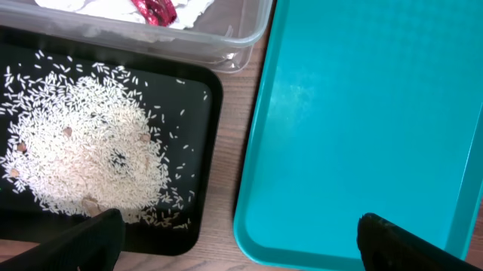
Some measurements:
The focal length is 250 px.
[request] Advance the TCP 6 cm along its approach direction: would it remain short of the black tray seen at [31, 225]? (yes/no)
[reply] Yes.
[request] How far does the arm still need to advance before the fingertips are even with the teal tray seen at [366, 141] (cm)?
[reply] Something like 19.3 cm.
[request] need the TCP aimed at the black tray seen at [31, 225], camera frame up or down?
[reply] I'd say down.
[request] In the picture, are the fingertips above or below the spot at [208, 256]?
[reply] The fingertips appear above the spot at [208, 256] in the picture.
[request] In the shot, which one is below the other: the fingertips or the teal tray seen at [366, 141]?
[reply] The fingertips appear below the teal tray seen at [366, 141] in the shot.
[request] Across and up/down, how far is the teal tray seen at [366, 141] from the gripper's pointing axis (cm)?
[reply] The gripper should go 15.1 cm to the right and 6.5 cm down.
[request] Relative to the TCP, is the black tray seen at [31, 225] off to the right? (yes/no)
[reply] No.
